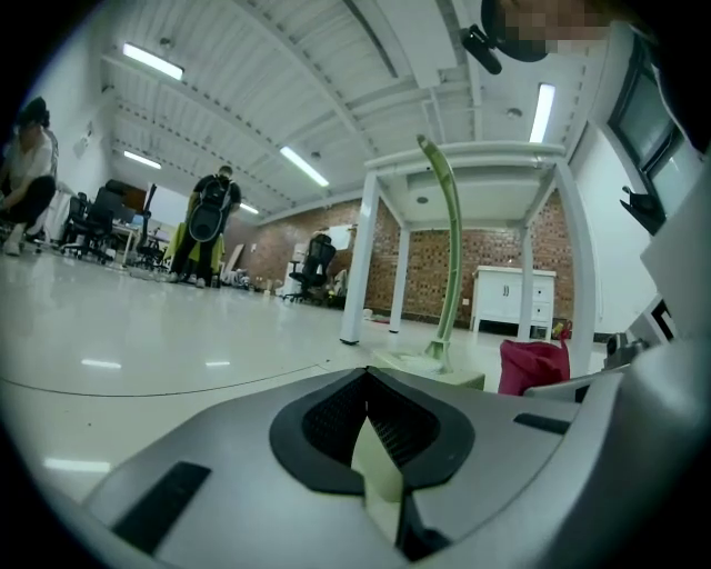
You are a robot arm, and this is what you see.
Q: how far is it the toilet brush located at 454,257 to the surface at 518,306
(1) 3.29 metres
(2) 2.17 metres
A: 2
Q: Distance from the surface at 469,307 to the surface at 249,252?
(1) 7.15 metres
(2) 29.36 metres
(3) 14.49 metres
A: 1
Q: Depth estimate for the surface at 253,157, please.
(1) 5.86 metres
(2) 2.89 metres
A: 2
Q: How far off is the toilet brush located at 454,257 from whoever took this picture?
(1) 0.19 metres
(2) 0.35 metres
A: 1
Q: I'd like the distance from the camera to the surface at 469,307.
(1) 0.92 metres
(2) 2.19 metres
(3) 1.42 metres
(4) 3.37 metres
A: 2
